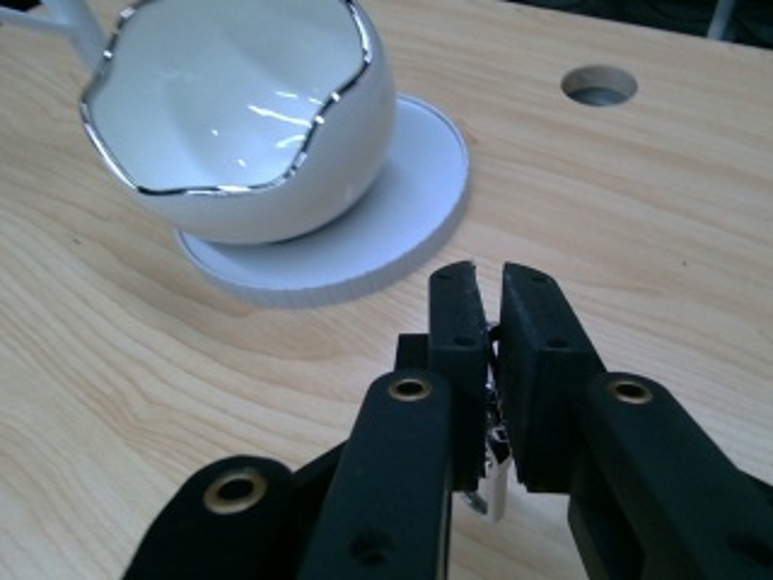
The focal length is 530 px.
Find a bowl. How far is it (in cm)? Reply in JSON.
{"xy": [240, 93], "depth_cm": 28.5}
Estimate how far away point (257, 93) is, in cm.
28.7
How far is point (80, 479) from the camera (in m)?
0.216
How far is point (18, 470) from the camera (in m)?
0.221
